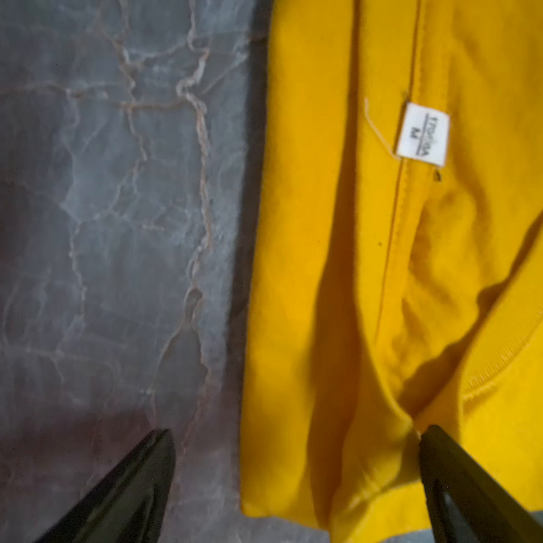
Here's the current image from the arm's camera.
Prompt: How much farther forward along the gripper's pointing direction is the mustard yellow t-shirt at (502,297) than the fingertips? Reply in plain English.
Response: In the pointing direction, the distance still to close between the jaws and the mustard yellow t-shirt at (502,297) is 29 millimetres.

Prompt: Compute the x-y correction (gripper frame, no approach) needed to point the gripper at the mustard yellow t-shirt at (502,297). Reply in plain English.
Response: The alignment correction needed for the mustard yellow t-shirt at (502,297) in the end effector's frame is 72 millimetres right and 32 millimetres up.

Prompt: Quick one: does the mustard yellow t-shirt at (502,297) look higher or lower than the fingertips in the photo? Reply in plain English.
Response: The mustard yellow t-shirt at (502,297) is higher in the photo.

